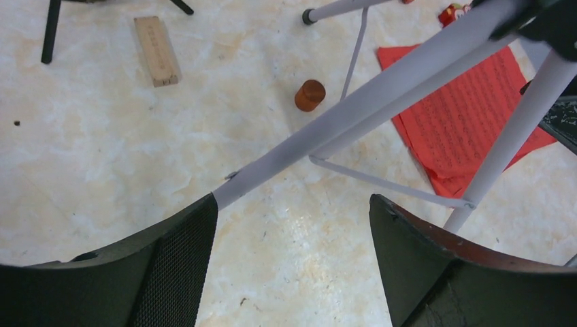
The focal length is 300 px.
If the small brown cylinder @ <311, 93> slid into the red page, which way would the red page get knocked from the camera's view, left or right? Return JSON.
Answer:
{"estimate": "right"}
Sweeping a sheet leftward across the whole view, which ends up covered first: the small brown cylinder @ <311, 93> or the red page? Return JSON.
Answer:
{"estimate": "the red page"}
